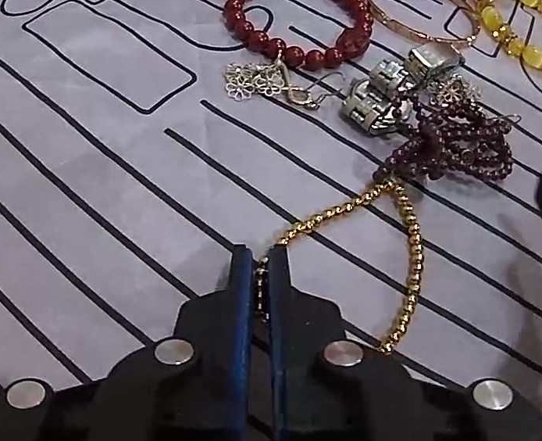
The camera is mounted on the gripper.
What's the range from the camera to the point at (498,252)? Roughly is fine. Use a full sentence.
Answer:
The z-distance from the camera to the point at (498,252) is 6 inches.
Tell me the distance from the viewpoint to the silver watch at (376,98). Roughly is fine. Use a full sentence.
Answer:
The scene depth at the silver watch at (376,98) is 6 inches.
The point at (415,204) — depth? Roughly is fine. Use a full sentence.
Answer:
In camera coordinates, the point at (415,204) has a depth of 6 inches.
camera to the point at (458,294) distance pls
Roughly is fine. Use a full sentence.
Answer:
The range from the camera to the point at (458,294) is 5 inches.
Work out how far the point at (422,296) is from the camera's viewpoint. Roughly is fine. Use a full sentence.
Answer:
Seen from the camera, the point at (422,296) lies at a depth of 5 inches.
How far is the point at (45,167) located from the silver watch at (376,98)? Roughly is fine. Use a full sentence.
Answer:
The vector from the point at (45,167) to the silver watch at (376,98) has a length of 5 inches.
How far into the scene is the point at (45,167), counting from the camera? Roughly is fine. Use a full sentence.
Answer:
The point at (45,167) appears at a camera distance of 6 inches.
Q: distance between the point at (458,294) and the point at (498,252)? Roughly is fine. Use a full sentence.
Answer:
Going straight from the point at (458,294) to the point at (498,252) covers 1 inch.
